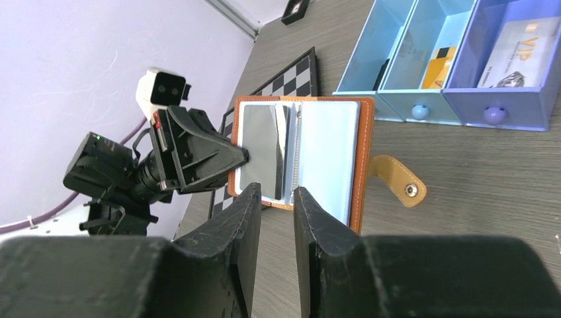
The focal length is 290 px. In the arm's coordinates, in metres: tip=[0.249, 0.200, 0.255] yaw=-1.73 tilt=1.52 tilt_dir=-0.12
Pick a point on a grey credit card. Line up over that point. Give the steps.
Grey credit card: pixel (265, 118)
Going straight down, the gripper lands at: (448, 274)
Offset right in the image ~ -0.052 m
Offset up in the image ~ 0.112 m
Image right, in the arm's axes = (cos(yaw), sin(yaw)) = (cos(-1.73), sin(-1.73)) = (-0.159, -0.987)
Image up, in the arm's axes = (-sin(yaw), cos(yaw)) = (0.987, -0.159)
Move = offset right * image right + offset up * image up = -0.052 * (-0.159, -0.987) + 0.112 * (0.987, -0.159) = (0.119, 0.034) m
Goal = tip + move = (0.249, 0.200) + (0.119, 0.034) = (0.368, 0.234) m
Length of the move = sqrt(0.119**2 + 0.034**2) = 0.124 m
Lined up already (within 0.02 m)? 0.124 >= 0.02, so no
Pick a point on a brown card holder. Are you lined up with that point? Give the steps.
Brown card holder: pixel (384, 167)
Going straight down, the gripper lands at: (448, 274)
Offset right in the image ~ 0.020 m, ignoring height (the point only appears left of the landing spot because of the viewpoint)
Offset up in the image ~ 0.054 m
Image right, in the arm's axes = (cos(yaw), sin(yaw)) = (cos(-1.73), sin(-1.73)) = (-0.159, -0.987)
Image up, in the arm's axes = (-sin(yaw), cos(yaw)) = (0.987, -0.159)
Move = offset right * image right + offset up * image up = 0.020 * (-0.159, -0.987) + 0.054 * (0.987, -0.159) = (0.050, -0.028) m
Goal = tip + move = (0.249, 0.200) + (0.050, -0.028) = (0.299, 0.172) m
Length of the move = sqrt(0.050**2 + (-0.028)**2) = 0.057 m
Lined up (within 0.02 m)? 0.057 >= 0.02, so no
